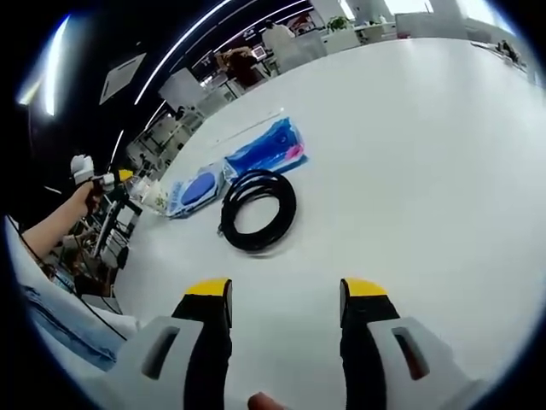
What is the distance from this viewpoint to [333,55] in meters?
0.598

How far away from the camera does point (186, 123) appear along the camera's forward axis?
134.39 inches

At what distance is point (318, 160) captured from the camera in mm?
224

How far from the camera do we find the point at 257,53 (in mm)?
2433

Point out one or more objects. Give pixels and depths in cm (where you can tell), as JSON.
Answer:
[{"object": "black cable coil", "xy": [258, 209]}, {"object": "blue packet", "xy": [247, 158], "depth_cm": 28.4}]

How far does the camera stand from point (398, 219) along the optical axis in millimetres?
127

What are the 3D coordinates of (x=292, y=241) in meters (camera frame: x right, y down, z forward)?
(0.011, 0.040, 0.173)

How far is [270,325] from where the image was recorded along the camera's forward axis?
0.129 metres

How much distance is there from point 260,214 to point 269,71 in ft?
8.989

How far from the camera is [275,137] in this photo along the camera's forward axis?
0.857 feet

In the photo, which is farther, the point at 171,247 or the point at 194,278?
the point at 171,247

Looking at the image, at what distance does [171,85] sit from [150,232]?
18.683ft

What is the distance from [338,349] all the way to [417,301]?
66mm

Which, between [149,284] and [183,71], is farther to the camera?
[183,71]

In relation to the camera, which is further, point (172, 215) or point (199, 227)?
point (172, 215)

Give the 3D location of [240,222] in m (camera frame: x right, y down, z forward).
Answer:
(-0.054, 0.029, 0.232)

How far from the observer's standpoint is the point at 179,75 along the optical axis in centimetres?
378.2

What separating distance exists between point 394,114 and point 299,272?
240mm
